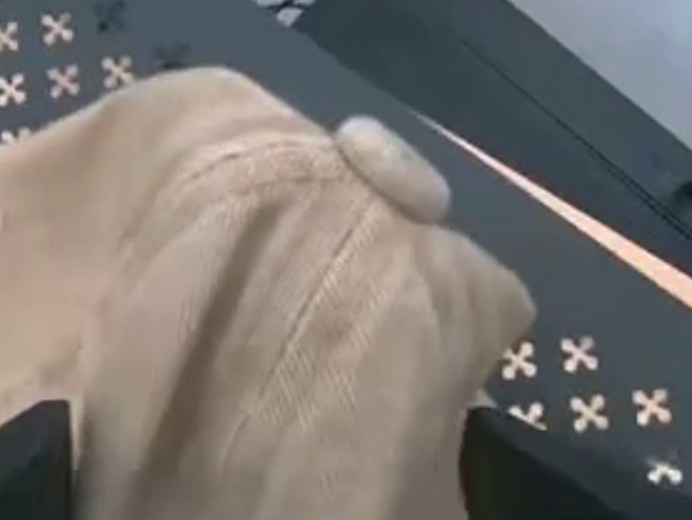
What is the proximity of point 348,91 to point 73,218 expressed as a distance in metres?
0.067

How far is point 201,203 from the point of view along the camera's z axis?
0.113 meters

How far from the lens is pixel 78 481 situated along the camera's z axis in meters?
0.103

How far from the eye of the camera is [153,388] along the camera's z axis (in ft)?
0.340

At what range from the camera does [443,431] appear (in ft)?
0.378

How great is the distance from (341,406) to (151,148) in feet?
0.163

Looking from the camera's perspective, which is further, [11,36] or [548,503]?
[11,36]

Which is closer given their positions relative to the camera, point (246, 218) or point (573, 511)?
point (573, 511)

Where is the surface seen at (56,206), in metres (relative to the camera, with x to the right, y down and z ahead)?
(-0.047, -0.009, 0.126)

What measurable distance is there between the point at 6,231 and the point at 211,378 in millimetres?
46

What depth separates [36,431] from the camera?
0.300ft

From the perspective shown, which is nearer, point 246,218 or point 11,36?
point 246,218

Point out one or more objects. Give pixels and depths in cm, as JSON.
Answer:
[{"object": "crown", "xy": [248, 371], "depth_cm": 10.8}]

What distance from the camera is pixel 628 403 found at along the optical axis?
0.154 metres

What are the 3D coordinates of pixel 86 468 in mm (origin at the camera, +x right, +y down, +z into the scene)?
(-35, 28, 103)

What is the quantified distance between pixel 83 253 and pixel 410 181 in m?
0.051

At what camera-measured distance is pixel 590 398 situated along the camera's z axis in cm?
15.4

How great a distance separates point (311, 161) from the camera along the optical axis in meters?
0.116
